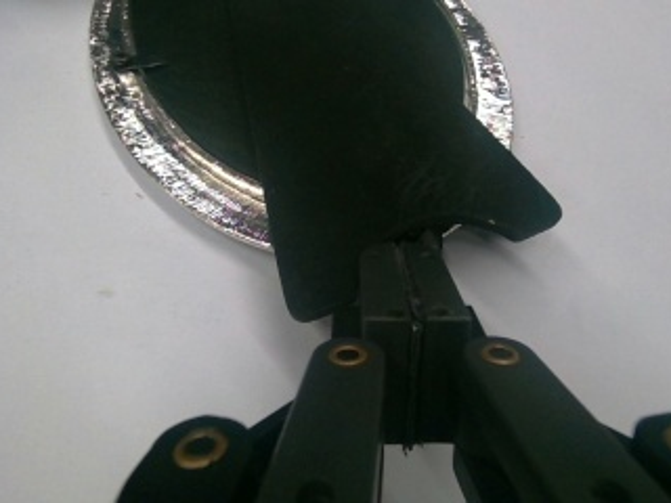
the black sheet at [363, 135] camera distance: 12 centimetres
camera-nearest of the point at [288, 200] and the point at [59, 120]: The point at [288, 200]
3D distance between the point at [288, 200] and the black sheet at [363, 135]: 3 centimetres
